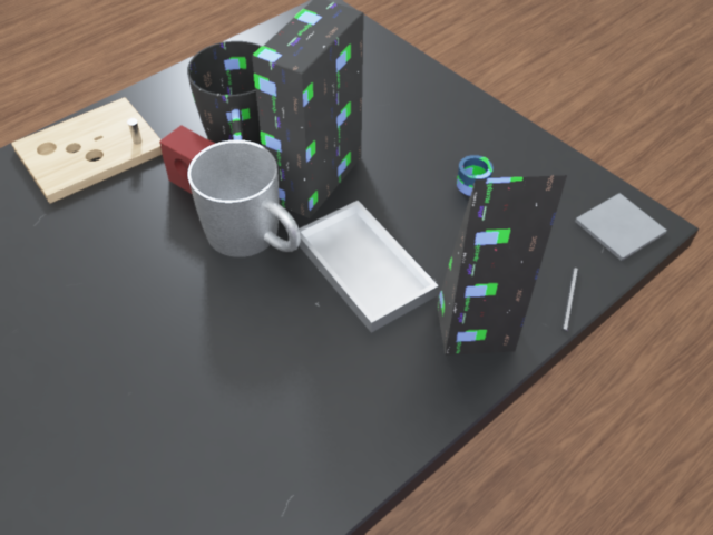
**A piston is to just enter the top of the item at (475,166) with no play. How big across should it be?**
Approximately 1.0 inches

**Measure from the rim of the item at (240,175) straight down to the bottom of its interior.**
Approximately 2.8 inches

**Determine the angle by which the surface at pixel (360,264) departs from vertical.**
Approximately 90 deg

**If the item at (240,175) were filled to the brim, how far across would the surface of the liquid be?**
Approximately 3.0 inches

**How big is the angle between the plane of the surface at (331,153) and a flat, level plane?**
Approximately 90 deg

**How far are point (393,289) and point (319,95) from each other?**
Approximately 7.2 inches

